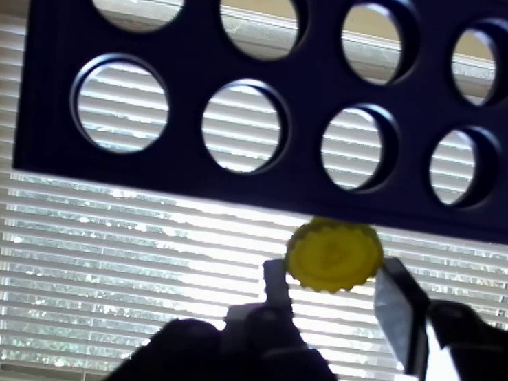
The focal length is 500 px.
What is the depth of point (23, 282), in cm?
73.3
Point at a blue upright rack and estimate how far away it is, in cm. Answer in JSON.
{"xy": [306, 93], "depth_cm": 14.7}
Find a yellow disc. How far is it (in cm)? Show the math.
Location: (333, 256)
Edges: (287, 249), (381, 264)
Size in the image = √((381 − 287)² + (264 − 249)²) = 95 px
Physical size ≈ 3.1 cm
Distance = focal length × physical size ÷ size in the image = 500 × 3.1 ÷ 95 = 16.3 cm
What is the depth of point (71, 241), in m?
0.732
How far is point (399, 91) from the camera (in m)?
0.152
